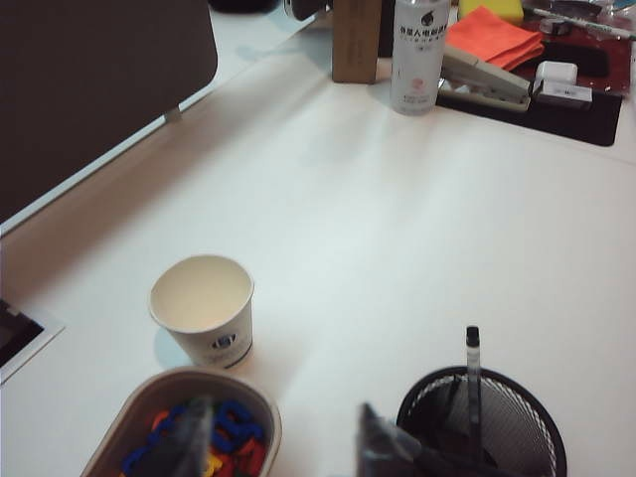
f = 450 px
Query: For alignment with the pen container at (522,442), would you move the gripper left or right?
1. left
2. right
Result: 2
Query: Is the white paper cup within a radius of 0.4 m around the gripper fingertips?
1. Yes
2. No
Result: 1
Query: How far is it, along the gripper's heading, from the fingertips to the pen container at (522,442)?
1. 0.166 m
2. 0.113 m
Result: 2
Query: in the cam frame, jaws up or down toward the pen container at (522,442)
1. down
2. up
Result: 1
